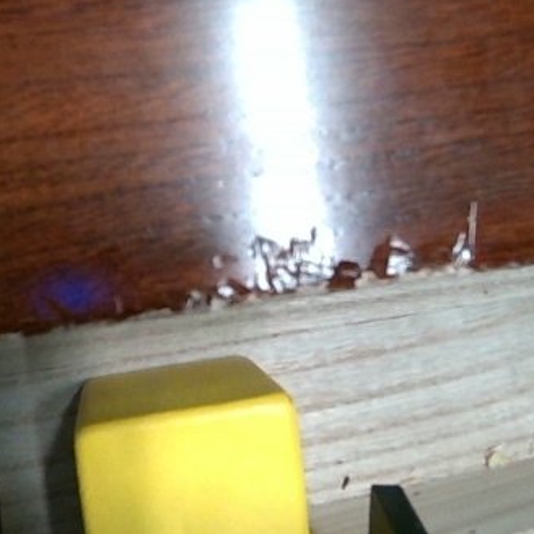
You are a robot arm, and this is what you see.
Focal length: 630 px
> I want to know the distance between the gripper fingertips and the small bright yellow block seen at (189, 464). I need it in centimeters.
Around 2.8 cm to the small bright yellow block seen at (189, 464).
